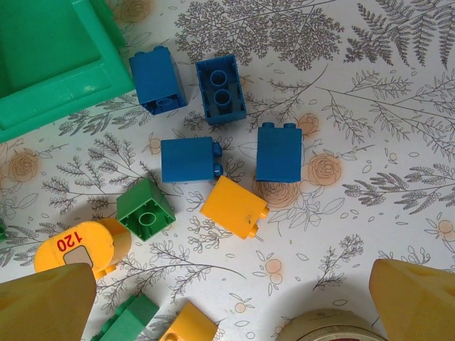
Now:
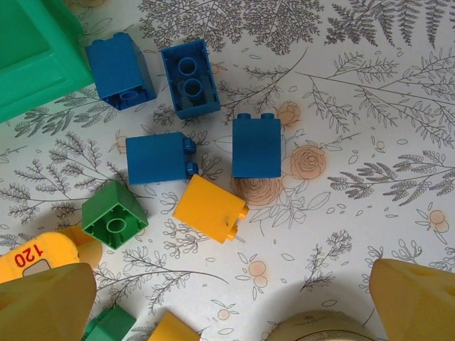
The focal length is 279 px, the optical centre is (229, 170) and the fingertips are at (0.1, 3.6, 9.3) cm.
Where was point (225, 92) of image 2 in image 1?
[251, 102]
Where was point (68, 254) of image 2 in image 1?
[104, 242]
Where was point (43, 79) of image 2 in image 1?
[91, 85]
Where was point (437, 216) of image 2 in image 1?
[446, 225]
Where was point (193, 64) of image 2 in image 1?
[223, 76]
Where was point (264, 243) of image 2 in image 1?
[280, 243]
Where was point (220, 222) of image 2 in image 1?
[242, 220]
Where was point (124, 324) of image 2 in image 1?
[149, 310]
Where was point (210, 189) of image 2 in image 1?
[236, 189]
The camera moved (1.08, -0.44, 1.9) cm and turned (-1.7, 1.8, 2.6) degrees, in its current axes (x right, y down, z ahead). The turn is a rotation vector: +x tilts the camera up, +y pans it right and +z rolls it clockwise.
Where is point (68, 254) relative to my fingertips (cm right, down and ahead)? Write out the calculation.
Match in image 1: (104, 242)
Lens distortion: small
With the camera's turn undone = (104, 242) rotated by (1.7, -1.8, -2.6) degrees = (98, 240)
Parallax in x = 98 - 68 = 30 px
Pixels from centre = 98 - 229 = -131 px
Depth = (focal length * move right - pixels from centre * move ahead) / parallax = (279 * 1.08 - (-131) * 1.9) / 30 = (301.32 - (-248.9)) / 30 = 550.22 / 30 = 18.3 cm
Right of the camera ≈ -10.7 cm
Down from the camera ≈ 5.6 cm
Offset = (right, down, depth) - fingertips = (-10.7, 5.6, 18.3) - (0.1, 3.6, 9.3) = (-10.8, 2.0, 9.0) cm
Between the fingers? no
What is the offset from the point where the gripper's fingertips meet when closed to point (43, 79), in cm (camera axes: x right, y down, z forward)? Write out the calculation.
Match in image 1: (91, 85)
Lens distortion: small
With the camera's turn undone = (91, 85) rotated by (1.7, -1.8, -2.6) degrees = (75, 81)
Parallax in x = 75 - 43 = 32 px
Pixels from centre = 75 - 229 = -154 px
Depth = (focal length * move right - pixels from centre * move ahead) / parallax = (279 * 1.08 - (-154) * 1.9) / 32 = (301.32 - (-292.6)) / 32 = 593.92 / 32 = 18.6 cm
Right of the camera ≈ -12.6 cm
Down from the camera ≈ -6.2 cm
Offset = (right, down, depth) - fingertips = (-12.6, -6.2, 18.6) - (0.1, 3.6, 9.3) = (-12.7, -9.8, 9.3) cm
Between the fingers? no
